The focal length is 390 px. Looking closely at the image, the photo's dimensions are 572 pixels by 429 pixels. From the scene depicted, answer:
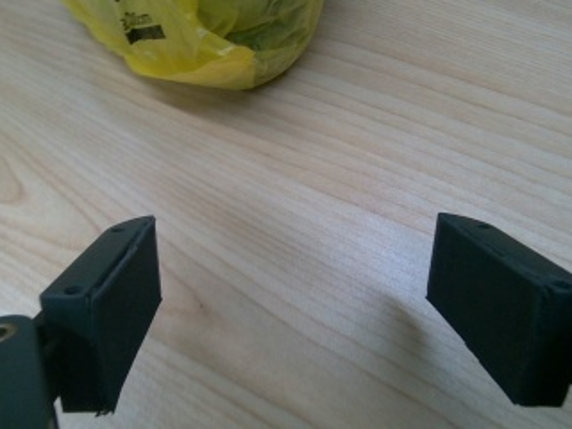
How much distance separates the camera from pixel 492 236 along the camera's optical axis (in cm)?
8.3

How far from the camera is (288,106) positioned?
0.16m

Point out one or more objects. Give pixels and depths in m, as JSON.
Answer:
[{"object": "bag", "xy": [208, 36], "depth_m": 0.116}]

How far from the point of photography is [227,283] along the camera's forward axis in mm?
120

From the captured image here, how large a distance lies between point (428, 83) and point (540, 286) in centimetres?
12.0

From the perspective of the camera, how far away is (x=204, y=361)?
10.8 cm

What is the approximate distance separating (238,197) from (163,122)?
0.155 feet

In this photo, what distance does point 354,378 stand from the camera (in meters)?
0.11

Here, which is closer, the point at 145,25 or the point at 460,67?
the point at 145,25

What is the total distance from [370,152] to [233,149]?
51 mm

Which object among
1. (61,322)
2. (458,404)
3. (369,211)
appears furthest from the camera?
(369,211)

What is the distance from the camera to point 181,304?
11.6cm

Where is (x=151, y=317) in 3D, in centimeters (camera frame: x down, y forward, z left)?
(2.3, 8.7, 3.1)

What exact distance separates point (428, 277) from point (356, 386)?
0.04m

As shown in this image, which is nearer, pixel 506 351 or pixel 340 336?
pixel 506 351

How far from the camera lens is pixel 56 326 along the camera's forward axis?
6.0cm

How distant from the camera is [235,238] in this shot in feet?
0.42

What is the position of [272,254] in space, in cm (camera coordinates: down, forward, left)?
(1.3, 12.5, 0.4)
